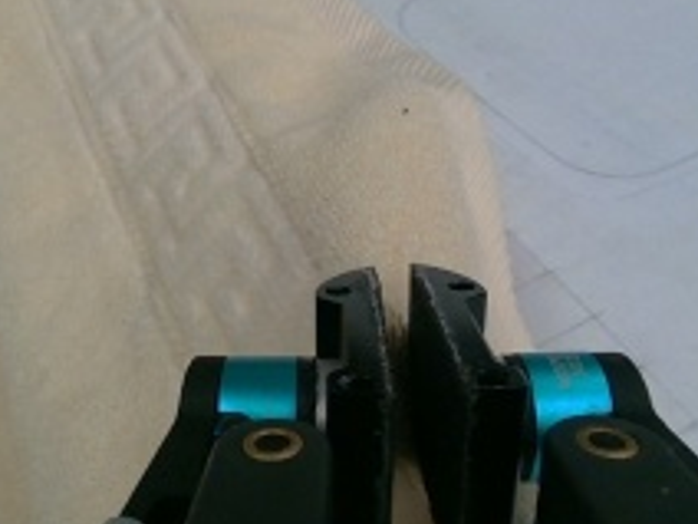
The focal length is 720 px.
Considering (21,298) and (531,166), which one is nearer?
(21,298)

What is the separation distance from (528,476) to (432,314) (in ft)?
0.082

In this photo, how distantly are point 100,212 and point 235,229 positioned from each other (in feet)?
0.164

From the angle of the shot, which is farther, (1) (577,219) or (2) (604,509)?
(1) (577,219)

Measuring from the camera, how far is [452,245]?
0.146m

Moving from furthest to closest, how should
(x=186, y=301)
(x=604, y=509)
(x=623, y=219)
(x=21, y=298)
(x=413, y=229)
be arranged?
(x=623, y=219)
(x=21, y=298)
(x=186, y=301)
(x=413, y=229)
(x=604, y=509)

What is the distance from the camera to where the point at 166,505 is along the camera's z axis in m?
0.071

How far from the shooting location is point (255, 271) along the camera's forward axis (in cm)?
16.6

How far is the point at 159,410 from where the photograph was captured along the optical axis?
0.166 meters

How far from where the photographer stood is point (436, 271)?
11.2 cm

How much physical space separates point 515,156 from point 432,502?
0.182 m

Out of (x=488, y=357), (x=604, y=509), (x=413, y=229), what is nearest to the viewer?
(x=604, y=509)

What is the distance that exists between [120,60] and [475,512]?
0.194 metres

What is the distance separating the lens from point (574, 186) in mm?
241

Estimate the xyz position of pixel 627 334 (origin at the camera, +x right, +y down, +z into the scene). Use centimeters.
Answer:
(7.7, 2.0, 20.1)

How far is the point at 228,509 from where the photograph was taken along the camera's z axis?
0.198ft

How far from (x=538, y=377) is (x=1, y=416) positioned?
0.169 m

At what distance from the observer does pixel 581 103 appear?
0.883ft

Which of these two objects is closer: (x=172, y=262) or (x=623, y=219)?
(x=172, y=262)

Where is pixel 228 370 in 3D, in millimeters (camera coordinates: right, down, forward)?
(-15, 13, 86)

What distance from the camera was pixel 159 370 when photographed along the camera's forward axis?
17.0 cm

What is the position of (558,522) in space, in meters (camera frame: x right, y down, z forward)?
(0.020, 0.025, 0.068)

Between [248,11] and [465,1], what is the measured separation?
13.1cm
